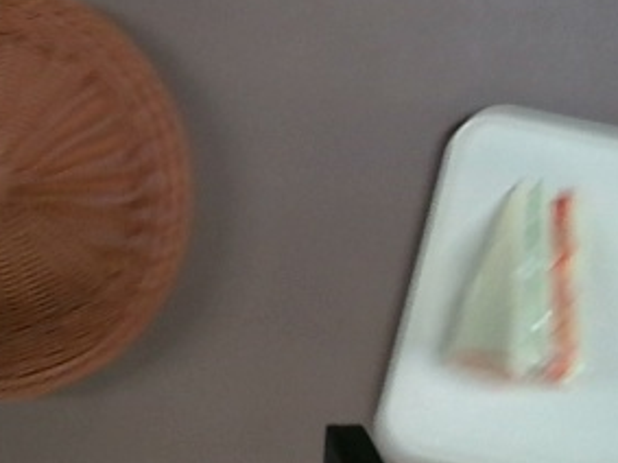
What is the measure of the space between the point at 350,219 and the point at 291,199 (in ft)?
0.147

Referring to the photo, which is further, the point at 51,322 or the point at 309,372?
the point at 309,372

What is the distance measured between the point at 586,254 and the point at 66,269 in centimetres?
37.5

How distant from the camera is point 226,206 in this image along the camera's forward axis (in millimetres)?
620

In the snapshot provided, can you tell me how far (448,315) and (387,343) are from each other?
0.049 meters

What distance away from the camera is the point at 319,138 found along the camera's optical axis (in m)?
0.614

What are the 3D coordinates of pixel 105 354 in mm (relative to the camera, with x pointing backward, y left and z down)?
(-584, 142, 86)

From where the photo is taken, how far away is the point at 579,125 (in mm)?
624

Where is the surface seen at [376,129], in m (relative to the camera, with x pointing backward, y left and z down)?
(-0.616, -0.047, -0.073)

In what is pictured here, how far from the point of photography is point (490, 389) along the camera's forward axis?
658mm

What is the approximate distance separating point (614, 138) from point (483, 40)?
11.5 cm

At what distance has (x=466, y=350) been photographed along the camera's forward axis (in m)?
0.650

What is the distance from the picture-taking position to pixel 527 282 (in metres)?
0.639

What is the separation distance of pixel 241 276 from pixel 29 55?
223 mm

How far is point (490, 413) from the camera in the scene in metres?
0.662

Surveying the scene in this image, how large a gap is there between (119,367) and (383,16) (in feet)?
1.064

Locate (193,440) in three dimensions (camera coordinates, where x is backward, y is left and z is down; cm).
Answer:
(-65.5, 9.0, 15.8)

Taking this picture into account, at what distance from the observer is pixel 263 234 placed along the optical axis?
62.6 cm

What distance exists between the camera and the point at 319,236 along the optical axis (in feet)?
2.063

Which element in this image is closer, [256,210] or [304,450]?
[256,210]

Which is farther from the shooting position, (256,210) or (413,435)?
(413,435)
